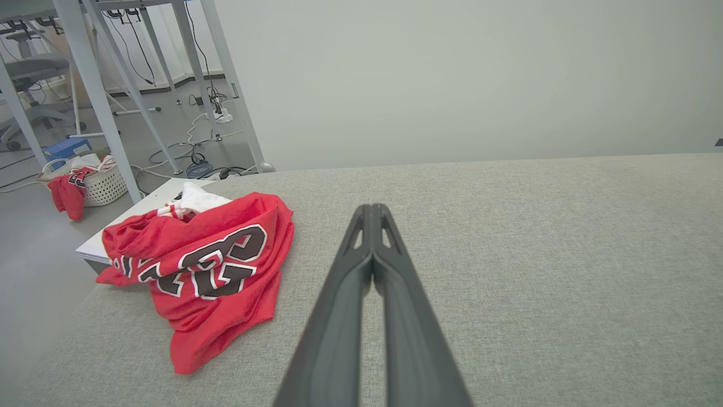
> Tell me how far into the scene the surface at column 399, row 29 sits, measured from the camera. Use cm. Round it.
53
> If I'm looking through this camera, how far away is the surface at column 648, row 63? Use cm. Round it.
51
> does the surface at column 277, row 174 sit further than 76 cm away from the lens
no
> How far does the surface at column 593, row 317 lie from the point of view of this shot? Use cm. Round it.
22
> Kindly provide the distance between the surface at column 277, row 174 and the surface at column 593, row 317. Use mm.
455
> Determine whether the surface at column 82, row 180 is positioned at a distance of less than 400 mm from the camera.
no
